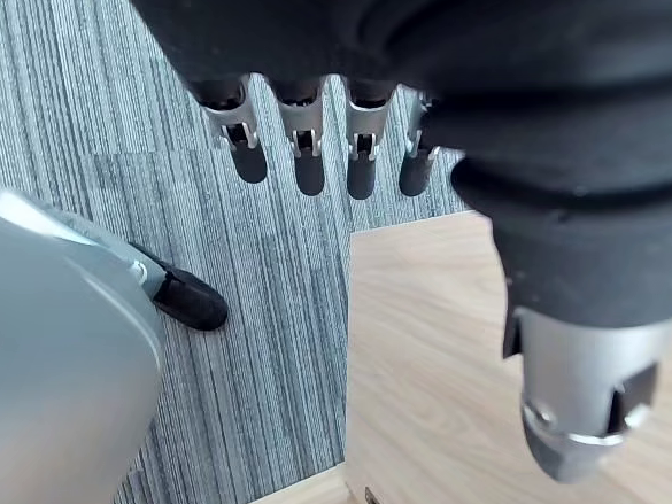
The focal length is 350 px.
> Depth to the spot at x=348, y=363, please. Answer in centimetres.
Maybe 59.1 cm.
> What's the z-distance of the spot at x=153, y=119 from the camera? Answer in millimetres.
Roughly 553 mm.
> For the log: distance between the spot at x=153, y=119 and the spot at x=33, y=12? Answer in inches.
8.1 in or so.
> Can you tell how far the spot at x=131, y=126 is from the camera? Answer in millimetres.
Depth: 543 mm.
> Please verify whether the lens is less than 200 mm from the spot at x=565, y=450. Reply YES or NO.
YES
